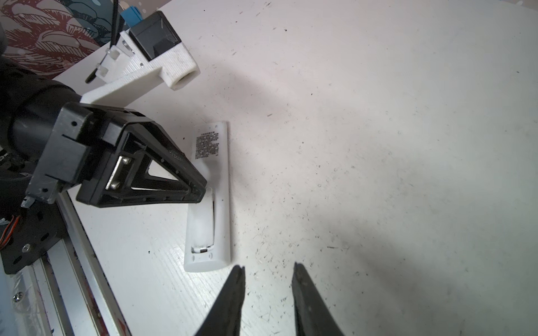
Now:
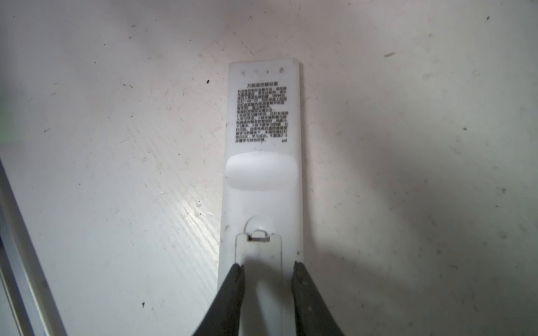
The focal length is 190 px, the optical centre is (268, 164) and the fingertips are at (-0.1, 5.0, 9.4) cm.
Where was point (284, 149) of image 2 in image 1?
[216, 158]
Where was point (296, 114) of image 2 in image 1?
[224, 145]
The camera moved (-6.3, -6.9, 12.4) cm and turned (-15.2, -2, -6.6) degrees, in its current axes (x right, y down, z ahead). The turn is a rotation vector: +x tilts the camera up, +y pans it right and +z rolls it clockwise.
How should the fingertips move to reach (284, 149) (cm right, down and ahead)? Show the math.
Same point in image 1: (216, 158)
Lens distortion: small
Corrected for the turn = (216, 158) rotated by (15.2, 2, 6.6) degrees = (225, 100)
Parallax in x = 225 − 284 = -59 px
Pixels from centre = 225 − 268 = -43 px
Depth = (focal length × move right − pixels from centre × move ahead) / parallax = (190 × (-6.3) − (-43) × 12.4) / (-59) = (-1197 − (-533.2)) / (-59) = -663.8 / (-59) = 11.3 cm
Right of the camera = (x − centre x) × depth / focal length = (284 − 268) × 11.3 / 190 = 1.0 cm
Down from the camera = (y − centre y) × depth / focal length = (149 − 164) × 11.3 / 190 = -0.9 cm
From the fingertips = (right, down, depth) − fingertips = (1.0, -0.9, 11.3) − (-0.1, 5.0, 9.4) = (1.1, -5.9, 1.9) cm
If I closed now, would that point be between the fingertips? no
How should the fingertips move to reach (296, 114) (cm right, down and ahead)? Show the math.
Same point in image 1: (224, 145)
Lens distortion: small
Corrected for the turn = (224, 145) rotated by (15.2, 2, 6.6) degrees = (234, 87)
Parallax in x = 234 − 296 = -62 px
Pixels from centre = 234 − 268 = -34 px
Depth = (focal length × move right − pixels from centre × move ahead) / parallax = (190 × (-6.3) − (-34) × 12.4) / (-62) = (-1197 − (-421.6)) / (-62) = -775.4 / (-62) = 12.5 cm
Right of the camera ≈ 1.9 cm
Down from the camera ≈ -3.1 cm
From the fingertips = (right, down, depth) − fingertips = (1.9, -3.1, 12.5) − (-0.1, 5.0, 9.4) = (2.0, -8.1, 3.1) cm
If I closed now, would that point be between the fingertips? no
